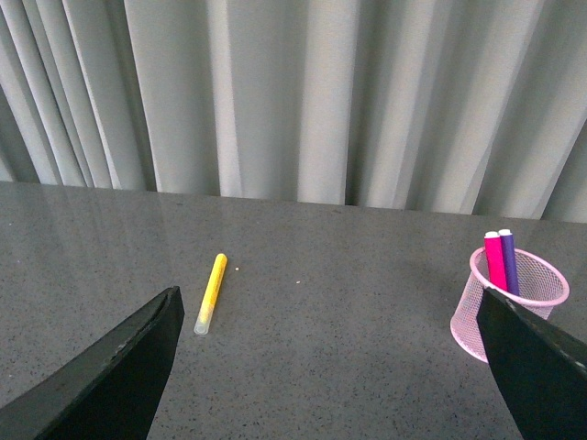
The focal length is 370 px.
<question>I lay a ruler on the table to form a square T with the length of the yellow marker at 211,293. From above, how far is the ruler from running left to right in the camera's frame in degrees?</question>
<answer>1</answer>
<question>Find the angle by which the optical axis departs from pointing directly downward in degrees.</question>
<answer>60</answer>
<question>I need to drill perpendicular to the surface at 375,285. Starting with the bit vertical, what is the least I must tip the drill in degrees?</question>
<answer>0</answer>
